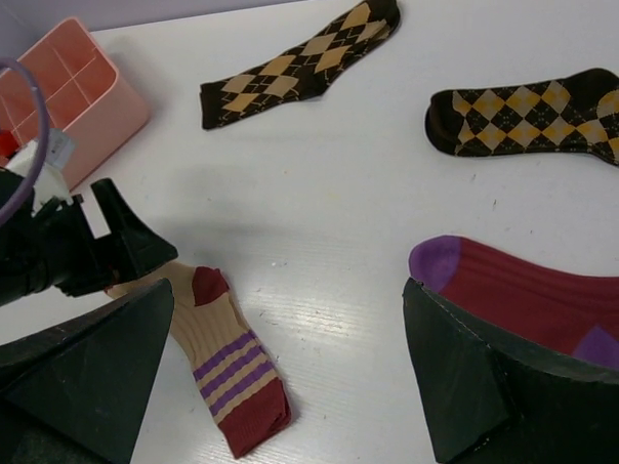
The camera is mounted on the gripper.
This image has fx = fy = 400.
If the crimson sock located at 564,311 were nudged slightly to the left from the camera's view, would the crimson sock located at 564,311 and the short tan sock located at 238,381 end up further apart or closer together?
Closer together.
Suppose someone rolled the short tan sock located at 238,381 directly at the crimson sock located at 564,311. Would it head toward the right or left of the photo?
Right.
